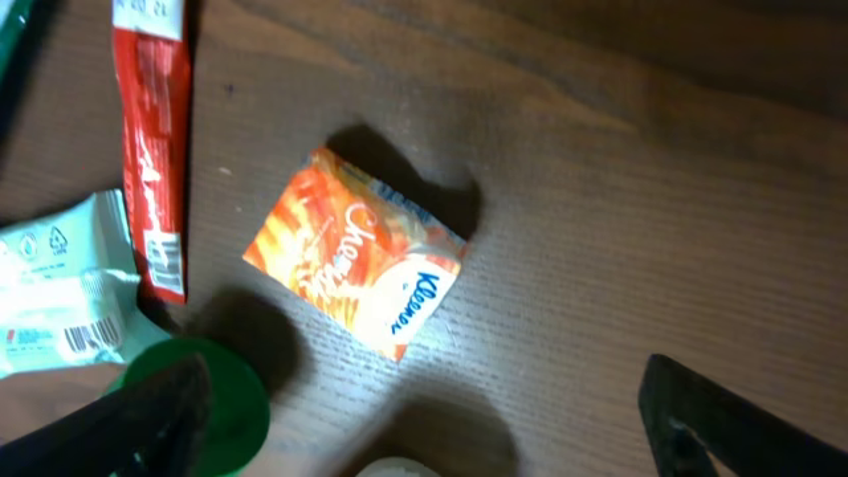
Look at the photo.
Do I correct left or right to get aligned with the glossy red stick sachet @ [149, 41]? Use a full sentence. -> From the hand's current position, the glossy red stick sachet @ [149, 41] is to the left.
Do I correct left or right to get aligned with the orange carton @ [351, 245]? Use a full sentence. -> From the hand's current position, the orange carton @ [351, 245] is to the left.
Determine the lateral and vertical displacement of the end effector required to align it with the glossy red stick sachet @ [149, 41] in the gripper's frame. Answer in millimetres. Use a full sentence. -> It's 106 mm left and 71 mm up in the gripper's frame.
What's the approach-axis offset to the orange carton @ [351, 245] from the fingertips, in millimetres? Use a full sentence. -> The gripper's remaining advance to be level with the orange carton @ [351, 245] is 66 mm.
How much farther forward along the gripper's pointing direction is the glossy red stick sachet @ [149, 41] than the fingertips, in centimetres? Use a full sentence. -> Projected onto the approach axis, the distance from the fingertips to the glossy red stick sachet @ [149, 41] comes to 10.9 cm.
